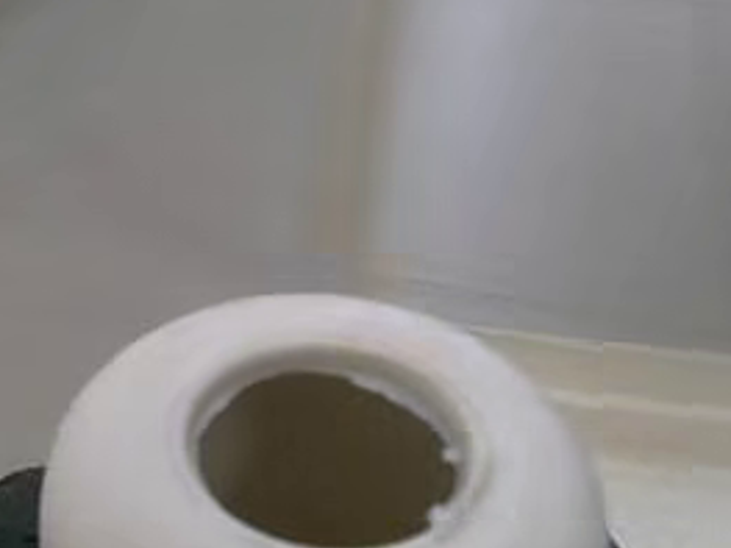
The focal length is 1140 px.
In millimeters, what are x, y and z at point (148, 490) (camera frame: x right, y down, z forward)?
(-11, 11, 58)

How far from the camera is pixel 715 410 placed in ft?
1.902

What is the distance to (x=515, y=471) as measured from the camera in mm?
62

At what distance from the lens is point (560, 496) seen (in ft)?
0.205

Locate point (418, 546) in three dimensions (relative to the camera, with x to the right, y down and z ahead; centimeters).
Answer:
(0.3, 1.4, 5.8)

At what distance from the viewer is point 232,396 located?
6.2 cm

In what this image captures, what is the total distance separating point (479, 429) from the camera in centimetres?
6.3

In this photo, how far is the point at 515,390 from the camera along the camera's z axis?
0.231 ft

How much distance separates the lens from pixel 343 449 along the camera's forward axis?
0.062 meters

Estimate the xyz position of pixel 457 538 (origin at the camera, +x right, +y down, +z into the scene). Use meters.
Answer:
(0.004, 0.013, 0.057)

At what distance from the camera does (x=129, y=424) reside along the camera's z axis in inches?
2.40

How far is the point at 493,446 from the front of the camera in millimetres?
63
